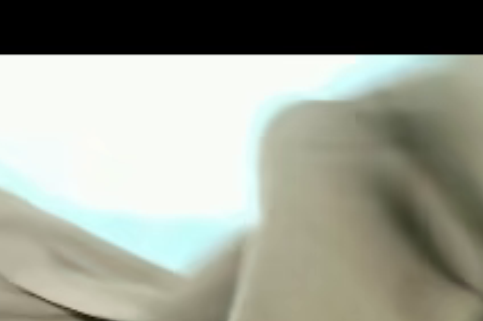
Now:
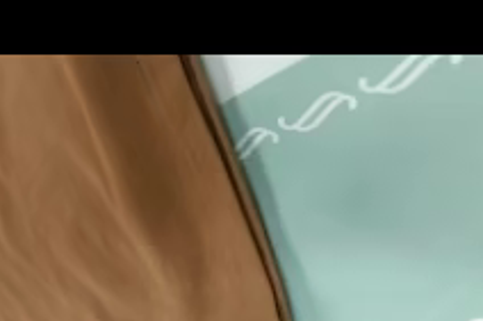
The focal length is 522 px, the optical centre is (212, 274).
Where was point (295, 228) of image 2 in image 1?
out of view
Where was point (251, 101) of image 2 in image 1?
out of view
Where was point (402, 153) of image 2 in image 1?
out of view
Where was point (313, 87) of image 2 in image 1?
out of view
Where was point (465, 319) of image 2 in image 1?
out of view
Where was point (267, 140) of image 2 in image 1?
out of view
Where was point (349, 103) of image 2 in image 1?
out of view
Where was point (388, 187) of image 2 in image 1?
out of view
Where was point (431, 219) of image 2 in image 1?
out of view
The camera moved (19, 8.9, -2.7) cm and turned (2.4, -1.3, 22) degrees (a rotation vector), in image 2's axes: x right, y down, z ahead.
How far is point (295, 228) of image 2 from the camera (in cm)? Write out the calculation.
Same point in image 1: out of view, so can't triangulate
Depth by eye ≈ 22.1 cm
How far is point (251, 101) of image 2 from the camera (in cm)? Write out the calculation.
Same point in image 1: out of view, so can't triangulate
Depth by eye ≈ 21.2 cm
